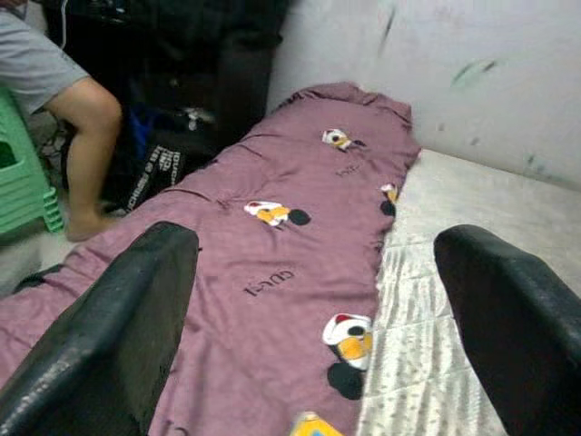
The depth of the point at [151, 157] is 118.2cm.
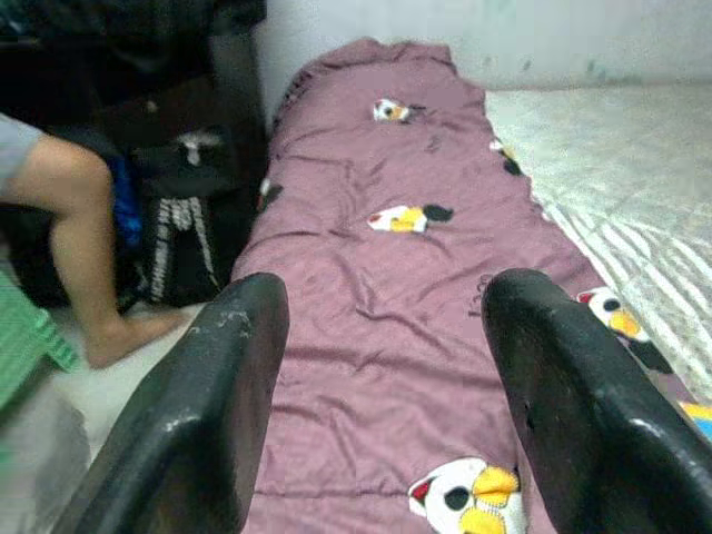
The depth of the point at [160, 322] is 104.9cm.
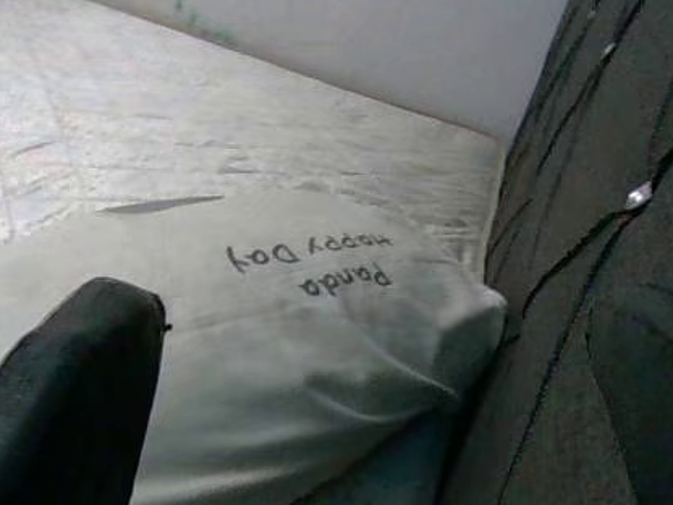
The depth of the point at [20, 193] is 79.7cm.
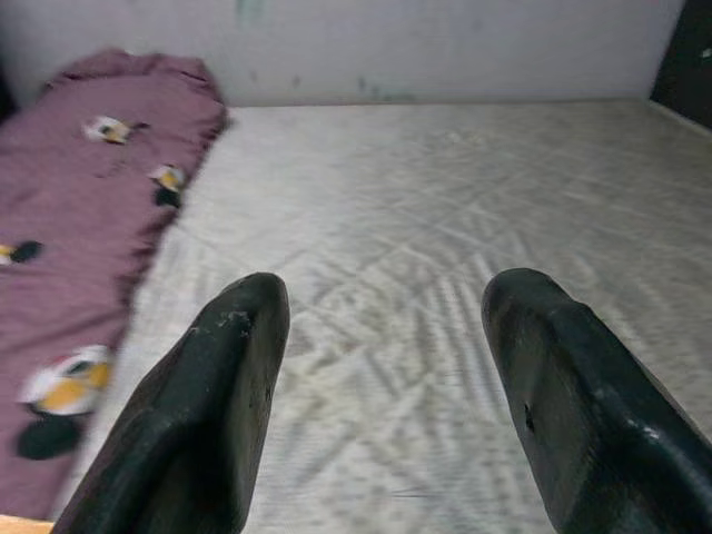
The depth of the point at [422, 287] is 63.4cm.
